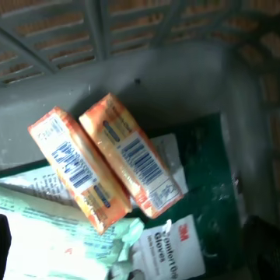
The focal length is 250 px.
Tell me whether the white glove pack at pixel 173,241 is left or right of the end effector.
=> right
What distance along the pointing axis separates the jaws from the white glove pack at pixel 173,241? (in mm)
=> 81
